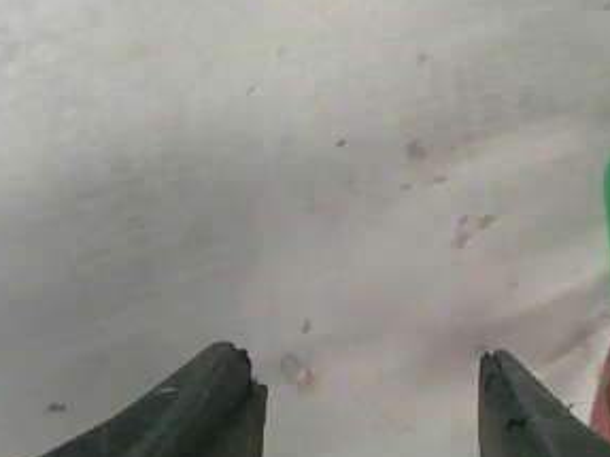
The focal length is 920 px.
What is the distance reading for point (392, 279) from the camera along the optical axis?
233 mm

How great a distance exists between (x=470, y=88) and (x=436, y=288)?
2.07 inches

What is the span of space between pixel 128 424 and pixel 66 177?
0.351ft

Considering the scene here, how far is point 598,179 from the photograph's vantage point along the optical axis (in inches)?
9.96

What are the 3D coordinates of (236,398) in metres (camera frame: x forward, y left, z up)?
(0.126, 0.009, -0.023)

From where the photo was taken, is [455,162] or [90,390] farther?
[455,162]

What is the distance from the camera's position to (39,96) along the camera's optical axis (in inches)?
7.92

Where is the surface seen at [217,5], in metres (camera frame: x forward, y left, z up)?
(0.212, 0.019, 0.050)

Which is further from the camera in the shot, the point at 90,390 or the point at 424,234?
the point at 424,234

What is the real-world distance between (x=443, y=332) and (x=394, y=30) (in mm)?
78

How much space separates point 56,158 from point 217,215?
0.037m

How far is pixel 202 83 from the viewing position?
0.213 m

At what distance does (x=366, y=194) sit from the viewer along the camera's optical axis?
9.01 inches

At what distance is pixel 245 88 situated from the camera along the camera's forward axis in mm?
216

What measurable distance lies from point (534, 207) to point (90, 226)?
11.6 centimetres

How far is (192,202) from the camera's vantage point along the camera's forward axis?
214 mm

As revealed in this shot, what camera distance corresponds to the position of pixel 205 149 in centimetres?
21.4

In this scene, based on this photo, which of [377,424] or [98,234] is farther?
[377,424]

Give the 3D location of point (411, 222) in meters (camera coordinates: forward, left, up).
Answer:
(0.234, -0.028, 0.002)

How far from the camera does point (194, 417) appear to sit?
108mm

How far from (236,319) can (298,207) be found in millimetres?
31
